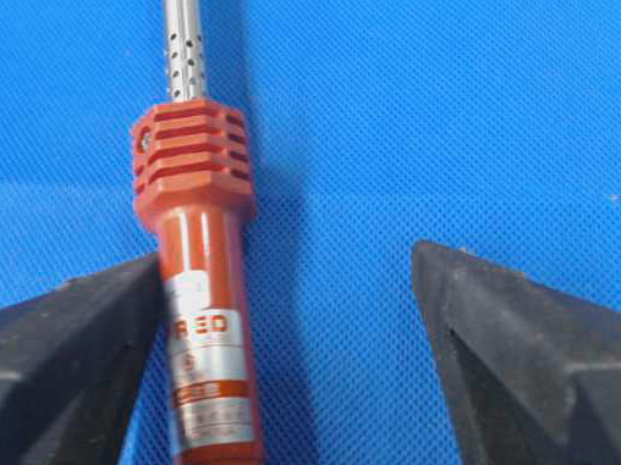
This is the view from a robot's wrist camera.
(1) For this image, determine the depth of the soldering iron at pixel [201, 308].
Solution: approximately 13.0 centimeters
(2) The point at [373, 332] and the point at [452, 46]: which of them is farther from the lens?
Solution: the point at [452, 46]
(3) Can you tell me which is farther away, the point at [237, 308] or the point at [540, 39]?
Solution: the point at [540, 39]
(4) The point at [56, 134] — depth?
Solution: approximately 16.7 centimeters
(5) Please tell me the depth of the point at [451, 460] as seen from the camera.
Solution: approximately 13.3 centimeters
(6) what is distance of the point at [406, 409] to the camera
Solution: approximately 13.5 centimeters
